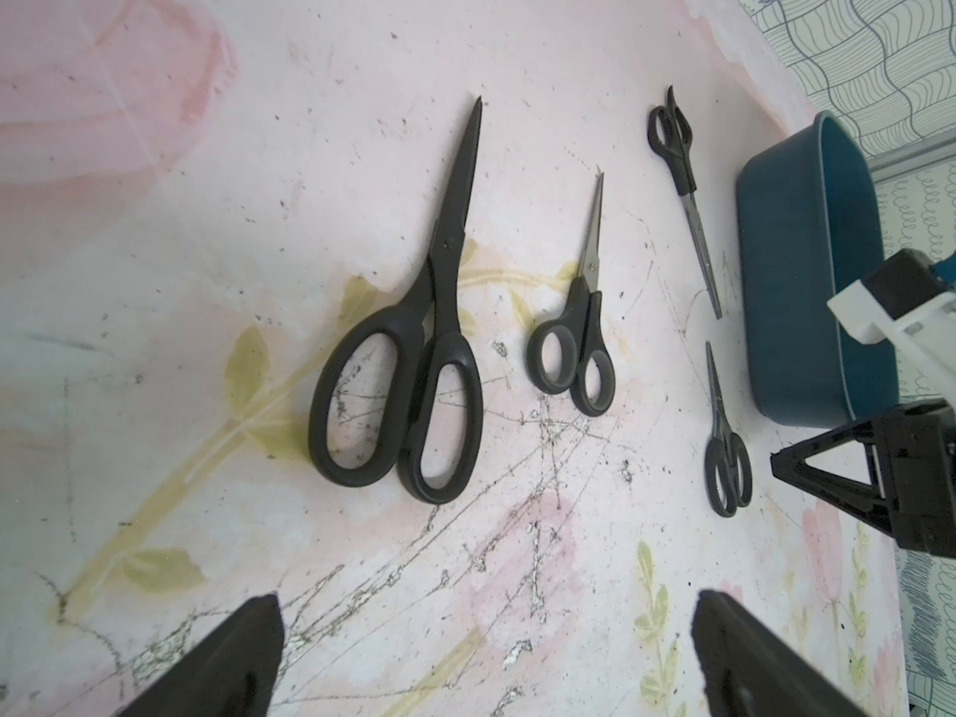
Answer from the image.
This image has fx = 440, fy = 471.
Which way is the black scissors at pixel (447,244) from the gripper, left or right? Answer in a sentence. To center on the black scissors at pixel (447,244), the arm must translate left.
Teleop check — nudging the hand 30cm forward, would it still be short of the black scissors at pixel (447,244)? No.
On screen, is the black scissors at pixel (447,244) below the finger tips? No.
